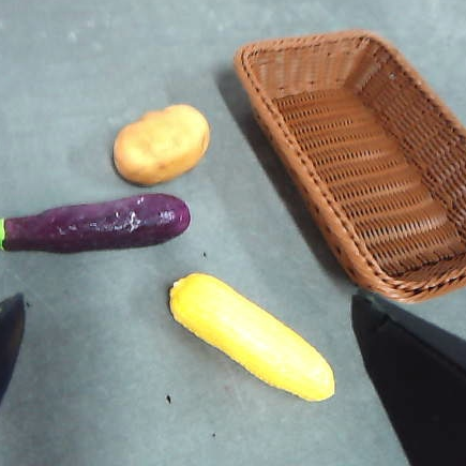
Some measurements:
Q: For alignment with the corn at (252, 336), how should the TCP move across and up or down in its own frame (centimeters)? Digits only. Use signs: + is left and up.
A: -4.4, -13.2
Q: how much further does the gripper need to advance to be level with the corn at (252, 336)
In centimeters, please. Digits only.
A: 17.4
